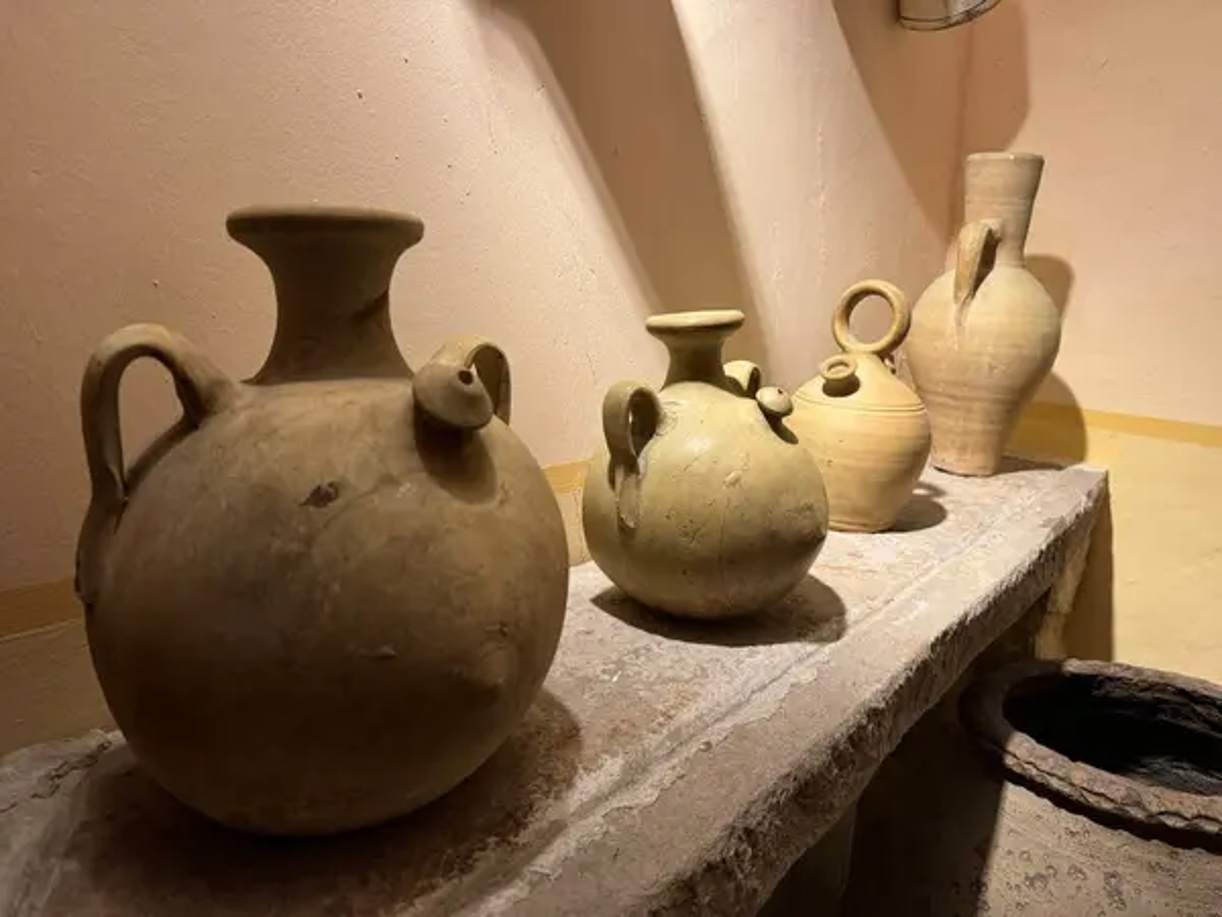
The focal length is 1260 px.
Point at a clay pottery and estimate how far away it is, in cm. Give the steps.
Location: (316, 551)
Opposite edges: (310, 832), (322, 208)
Apparent size = √((322 - 310)² + (832 - 208)²) = 624 px
Physical size ≈ 34.8 cm
Distance = focal length × physical size / apparent size = 1260 × 34.8 / 624 = 70.3 cm
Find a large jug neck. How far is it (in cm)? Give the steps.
Location: (328, 290)
Opposite edges: (314, 208), (345, 378)
Apparent size = √((345 - 314)² + (378 - 208)²) = 173 px
Physical size ≈ 10.4 cm
Distance = focal length × physical size / apparent size = 1260 × 10.4 / 173 = 75.7 cm
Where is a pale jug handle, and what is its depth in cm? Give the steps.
Location: (108, 430)
Opposite edges: (78, 594), (174, 333)
Apparent size = √((174 - 78)² + (594 - 333)²) = 278 px
Physical size ≈ 15.8 cm
Distance = focal length × physical size / apparent size = 1260 × 15.8 / 278 = 71.6 cm
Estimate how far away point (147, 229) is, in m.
0.888
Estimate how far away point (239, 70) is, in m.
0.918
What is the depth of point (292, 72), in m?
0.950
